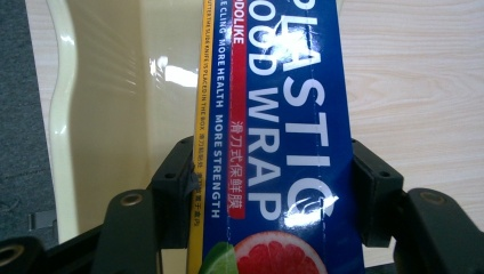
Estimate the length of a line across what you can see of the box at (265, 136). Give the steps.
True size ~ 5.5 cm
Edge pixels: (194, 136), (349, 136)
Size in pixels = 349 - 194 = 155 px
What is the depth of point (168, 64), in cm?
27.5
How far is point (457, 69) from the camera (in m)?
0.341
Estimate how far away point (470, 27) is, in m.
0.338
